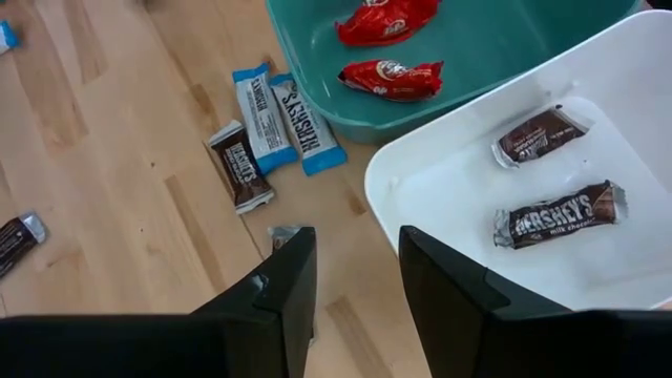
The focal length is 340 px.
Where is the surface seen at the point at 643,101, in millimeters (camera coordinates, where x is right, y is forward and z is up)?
(197, 217, 55)

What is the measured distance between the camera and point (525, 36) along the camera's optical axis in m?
0.27

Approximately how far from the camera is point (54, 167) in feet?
1.00

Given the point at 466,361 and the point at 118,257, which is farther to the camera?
the point at 118,257

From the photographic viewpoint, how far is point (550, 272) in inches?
9.03

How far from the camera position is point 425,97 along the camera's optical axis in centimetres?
25.4

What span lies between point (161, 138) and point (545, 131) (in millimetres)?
302

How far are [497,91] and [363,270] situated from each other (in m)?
0.15

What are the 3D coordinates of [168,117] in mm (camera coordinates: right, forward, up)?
(-145, 299, 62)

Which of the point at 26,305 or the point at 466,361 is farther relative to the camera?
the point at 26,305

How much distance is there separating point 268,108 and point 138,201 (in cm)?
13.5

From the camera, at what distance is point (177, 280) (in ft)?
0.88

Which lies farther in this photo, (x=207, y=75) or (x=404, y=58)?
(x=207, y=75)

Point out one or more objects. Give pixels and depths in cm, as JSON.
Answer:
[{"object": "white plastic bin", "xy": [630, 63], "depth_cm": 20.8}]

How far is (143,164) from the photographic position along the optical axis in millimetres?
293

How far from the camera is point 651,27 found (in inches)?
7.28

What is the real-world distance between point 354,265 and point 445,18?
0.21 metres

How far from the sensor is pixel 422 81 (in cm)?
24.3
